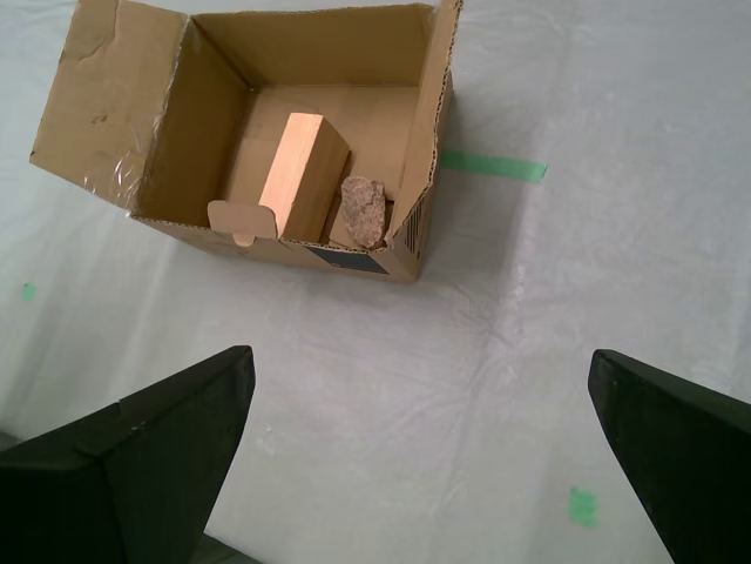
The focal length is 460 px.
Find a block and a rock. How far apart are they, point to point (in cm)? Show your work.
Block: at (311, 153), depth ~ 38.9 cm
Rock: at (364, 196), depth ~ 40.3 cm
Offset across the image ~ 5.6 cm
Depth offset = 40.3 - 38.9 = 1.4 cm
Distance = sqrt(offset across the image**2 + depth offset**2) = sqrt(5.6**2 + 1.4**2) = 5.8 cm
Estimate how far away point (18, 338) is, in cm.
51.7
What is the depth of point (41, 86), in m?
0.613
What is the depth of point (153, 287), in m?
0.485
